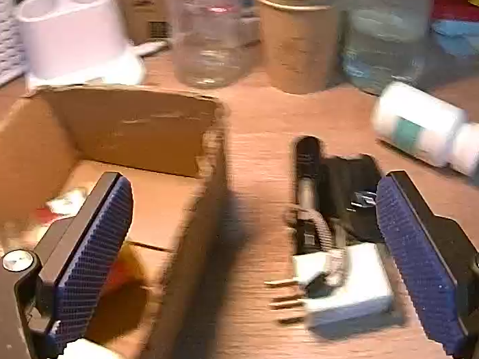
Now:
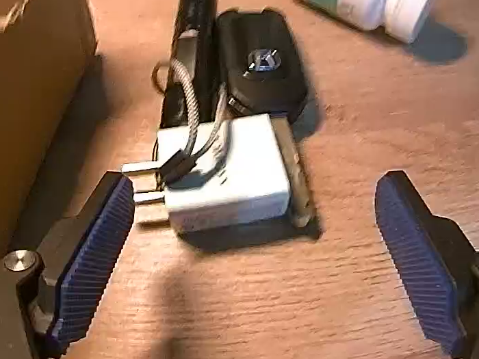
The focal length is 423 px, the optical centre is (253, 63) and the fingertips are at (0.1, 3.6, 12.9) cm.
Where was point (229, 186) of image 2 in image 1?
[348, 293]
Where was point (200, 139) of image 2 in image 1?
[329, 262]
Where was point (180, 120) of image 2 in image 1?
[312, 247]
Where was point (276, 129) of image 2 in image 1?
[379, 252]
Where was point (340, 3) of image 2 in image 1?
[418, 148]
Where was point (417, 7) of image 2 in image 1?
[476, 147]
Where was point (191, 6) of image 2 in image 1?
[308, 156]
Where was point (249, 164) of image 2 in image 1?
[362, 278]
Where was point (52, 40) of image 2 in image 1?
[214, 192]
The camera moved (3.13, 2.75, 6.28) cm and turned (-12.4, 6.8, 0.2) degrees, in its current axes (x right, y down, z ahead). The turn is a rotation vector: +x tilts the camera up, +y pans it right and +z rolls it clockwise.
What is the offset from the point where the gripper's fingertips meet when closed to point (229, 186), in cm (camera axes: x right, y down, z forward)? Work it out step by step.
In image 1: (348, 293)
Lens distortion: too large to triangulate
Depth by eye ≈ 13.3 cm
Right of the camera = (x − centre x) × depth ÷ focal length = (229 − 253) × 13.3 ÷ 423 = -0.8 cm
Down from the camera = (y − centre y) × depth ÷ focal length = (186 − 63) × 13.3 ÷ 423 = 3.9 cm
From the fingertips = (right, down, depth) − fingertips = (-0.8, 3.9, 13.3) − (0.1, 3.6, 12.9) = (-0.9, 0.3, 0.4) cm
Between the fingers? yes
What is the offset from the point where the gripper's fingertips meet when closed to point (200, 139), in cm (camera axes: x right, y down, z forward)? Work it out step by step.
In image 1: (329, 262)
Lens distortion: too large to triangulate
Depth by eye ≈ 14.4 cm
Right of the camera = (x − centre x) × depth ÷ focal length = (200 − 253) × 14.4 ÷ 423 = -1.8 cm
Down from the camera = (y − centre y) × depth ÷ focal length = (139 − 63) × 14.4 ÷ 423 = 2.6 cm
From the fingertips = (right, down, depth) − fingertips = (-1.8, 2.6, 14.4) − (0.1, 3.6, 12.9) = (-1.9, -1.0, 1.5) cm
Between the fingers? no
